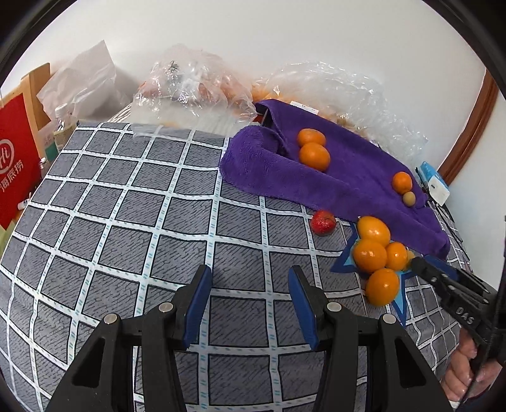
For the small red fruit, the width is 2.4 cm.
In terms of distance to the camera, between the big round orange near <313, 155> and the purple terry towel the larger belongs to the big round orange.
As far as I can tell, the small red fruit is 16.2 cm from the camera.
